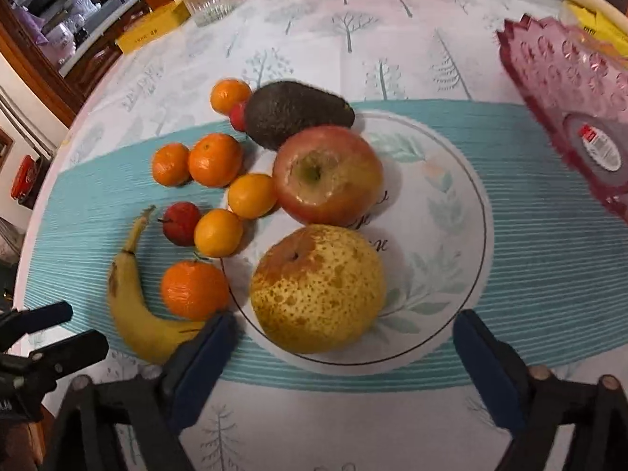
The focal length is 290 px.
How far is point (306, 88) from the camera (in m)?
0.190
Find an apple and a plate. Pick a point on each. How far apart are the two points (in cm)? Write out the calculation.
Apple: pixel (326, 169), depth ≈ 15.5 cm
Plate: pixel (428, 226), depth ≈ 19.0 cm
Gap in the image plane ≈ 7.4 cm
Depth gap = 19.0 - 15.5 = 3.5 cm
Total distance = √(gap in the image plane² + depth gap²) = √(7.4² + 3.5²) = 8.2 cm
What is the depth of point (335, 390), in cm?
15.6
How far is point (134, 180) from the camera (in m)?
0.248
